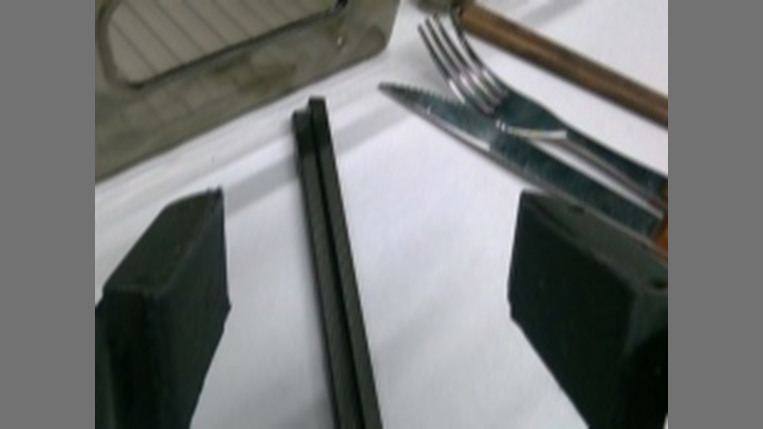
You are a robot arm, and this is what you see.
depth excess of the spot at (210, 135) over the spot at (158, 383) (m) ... 0.111
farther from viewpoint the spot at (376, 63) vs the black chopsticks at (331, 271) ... spot at (376, 63)
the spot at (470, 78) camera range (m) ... 0.217
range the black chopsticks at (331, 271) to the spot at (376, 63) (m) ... 0.099
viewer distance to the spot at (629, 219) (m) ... 0.189
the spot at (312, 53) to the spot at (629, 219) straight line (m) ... 0.121
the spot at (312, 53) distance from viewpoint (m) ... 0.185
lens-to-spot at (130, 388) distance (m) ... 0.067
